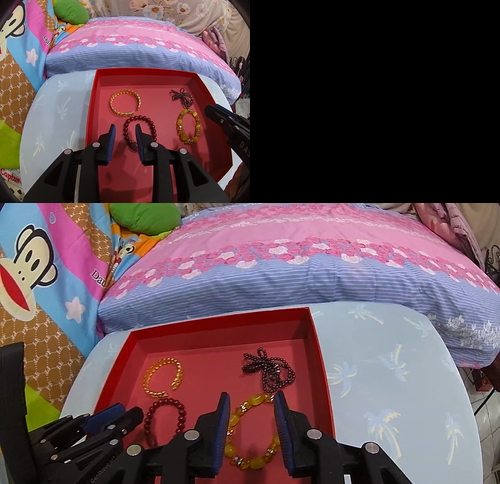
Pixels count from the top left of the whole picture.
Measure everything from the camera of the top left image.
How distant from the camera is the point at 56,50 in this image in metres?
0.266

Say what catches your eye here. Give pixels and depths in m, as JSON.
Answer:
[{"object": "red tray", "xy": [92, 99], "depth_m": 0.133}]

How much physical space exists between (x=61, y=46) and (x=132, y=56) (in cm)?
29.1

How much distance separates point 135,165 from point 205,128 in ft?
0.558

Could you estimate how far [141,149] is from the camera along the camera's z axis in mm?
77

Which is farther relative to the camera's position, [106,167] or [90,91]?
[90,91]

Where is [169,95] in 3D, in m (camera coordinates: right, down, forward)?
(0.102, -0.013, 0.202)

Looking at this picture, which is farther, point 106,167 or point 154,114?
point 154,114

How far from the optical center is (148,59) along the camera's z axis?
27.7 cm

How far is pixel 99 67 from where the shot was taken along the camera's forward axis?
0.286m

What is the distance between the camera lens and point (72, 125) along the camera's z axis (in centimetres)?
15.5

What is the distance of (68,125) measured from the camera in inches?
6.07

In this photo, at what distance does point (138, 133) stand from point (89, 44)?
0.310m

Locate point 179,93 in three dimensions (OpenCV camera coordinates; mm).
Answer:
(123, -18, 193)

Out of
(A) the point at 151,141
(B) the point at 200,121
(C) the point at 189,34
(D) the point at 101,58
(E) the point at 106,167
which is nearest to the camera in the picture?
(A) the point at 151,141

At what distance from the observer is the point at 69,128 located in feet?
0.495

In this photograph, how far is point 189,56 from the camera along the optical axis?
27.9 cm

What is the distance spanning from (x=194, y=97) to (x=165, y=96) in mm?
88
